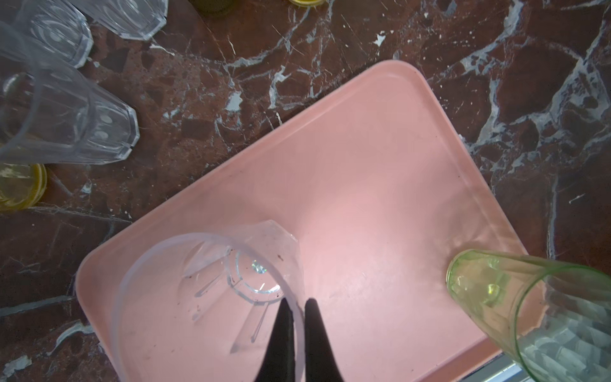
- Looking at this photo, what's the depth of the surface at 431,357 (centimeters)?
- 20.6 cm
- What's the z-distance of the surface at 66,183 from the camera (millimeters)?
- 221 mm
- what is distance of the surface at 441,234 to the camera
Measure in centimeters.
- 20.8 cm
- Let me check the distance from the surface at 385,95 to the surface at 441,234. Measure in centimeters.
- 13.8 cm
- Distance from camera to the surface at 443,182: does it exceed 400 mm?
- no
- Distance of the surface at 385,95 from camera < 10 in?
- yes
